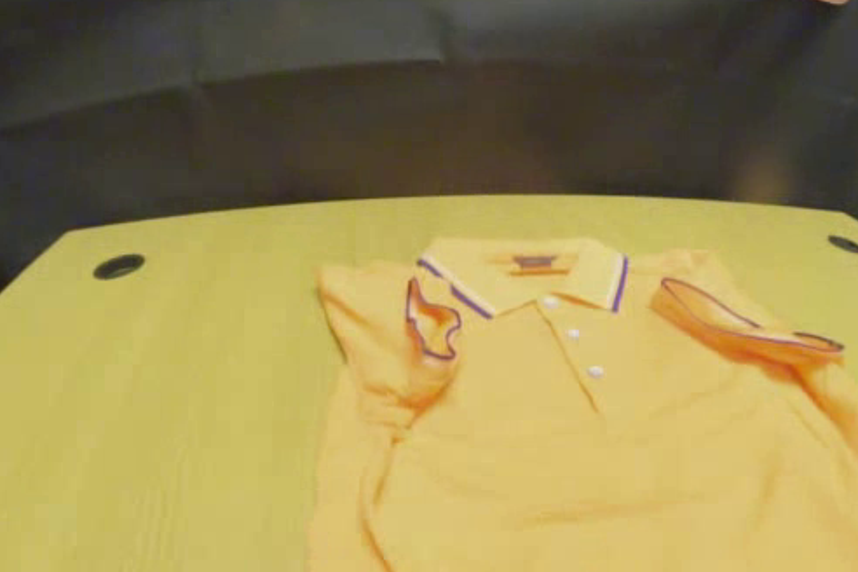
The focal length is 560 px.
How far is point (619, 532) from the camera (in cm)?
25.0
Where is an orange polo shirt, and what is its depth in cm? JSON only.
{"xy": [606, 443], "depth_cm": 30.4}
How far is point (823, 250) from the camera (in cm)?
58.4
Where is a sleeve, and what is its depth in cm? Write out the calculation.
Location: (396, 326)
Opposite edges: (341, 351), (453, 306)
Size in the image = sqrt((453 - 341)**2 + (351 - 306)**2) = 121 px
Actual size ~ 8.4 cm
Distance = focal length * actual size / size in the image = 560 * 8.4 / 121 = 38.9 cm
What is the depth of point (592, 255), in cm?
49.5
